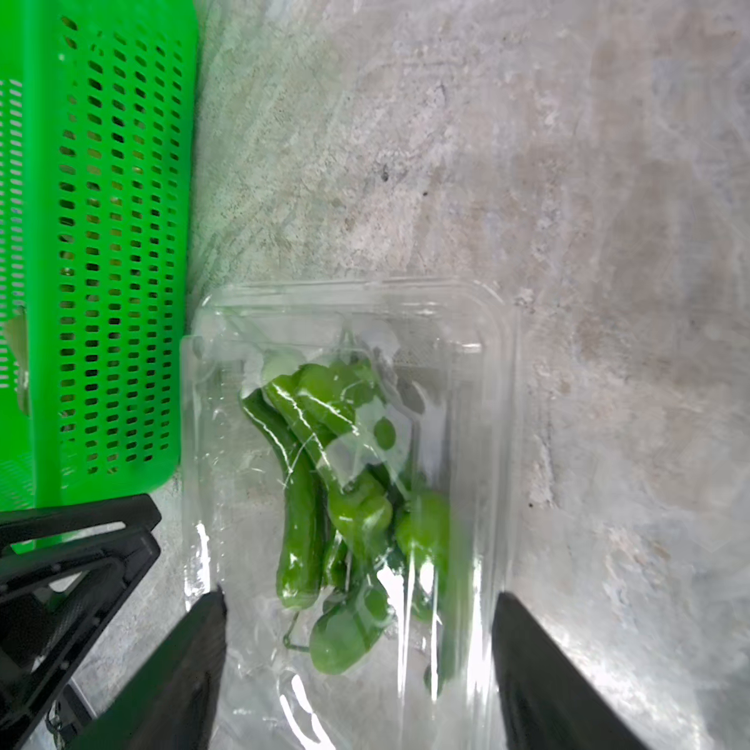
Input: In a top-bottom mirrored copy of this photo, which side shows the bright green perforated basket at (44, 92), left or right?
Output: Left
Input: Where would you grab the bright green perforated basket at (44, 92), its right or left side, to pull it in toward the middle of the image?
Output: Right
